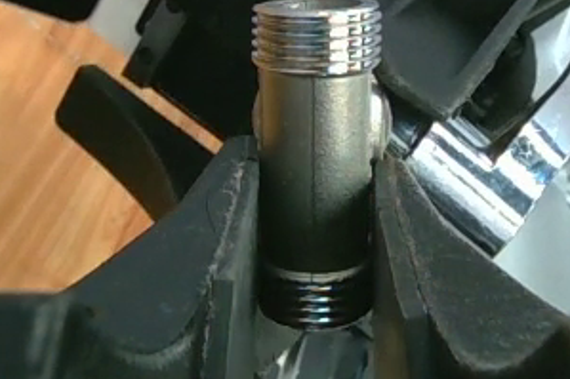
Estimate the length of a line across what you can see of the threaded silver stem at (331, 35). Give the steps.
Actual size: about 1.9 cm
Edges: (254, 35), (380, 35)
Size in pixels = 380 - 254 = 126 px
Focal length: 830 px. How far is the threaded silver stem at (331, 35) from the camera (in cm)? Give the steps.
Depth = focal length * actual size / size in pixels = 830 * 1.9 / 126 = 12.5 cm
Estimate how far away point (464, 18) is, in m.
0.204
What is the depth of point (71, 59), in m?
0.470
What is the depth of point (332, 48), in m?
0.122
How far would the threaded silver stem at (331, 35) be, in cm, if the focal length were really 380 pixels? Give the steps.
Depth = focal length * actual size / size in pixels = 380 * 1.9 / 126 = 5.7 cm
